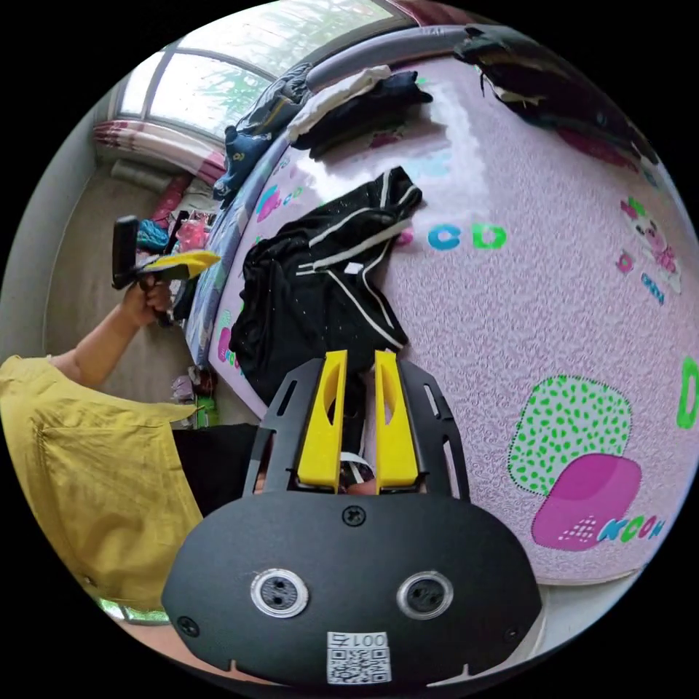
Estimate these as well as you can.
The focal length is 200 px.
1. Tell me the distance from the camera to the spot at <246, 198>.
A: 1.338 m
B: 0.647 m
B: 0.647 m
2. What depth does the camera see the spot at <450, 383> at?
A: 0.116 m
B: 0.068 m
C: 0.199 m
C: 0.199 m
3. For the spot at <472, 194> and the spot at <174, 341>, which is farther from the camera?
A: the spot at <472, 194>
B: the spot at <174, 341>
B: the spot at <174, 341>
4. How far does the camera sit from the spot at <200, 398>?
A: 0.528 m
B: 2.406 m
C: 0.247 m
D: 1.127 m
B: 2.406 m
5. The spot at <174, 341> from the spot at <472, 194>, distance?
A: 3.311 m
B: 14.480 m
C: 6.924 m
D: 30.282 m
A: 3.311 m
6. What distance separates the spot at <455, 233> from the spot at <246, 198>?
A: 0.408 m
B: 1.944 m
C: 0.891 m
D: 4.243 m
C: 0.891 m
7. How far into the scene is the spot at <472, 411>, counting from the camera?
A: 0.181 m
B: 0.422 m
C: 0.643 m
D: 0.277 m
A: 0.181 m
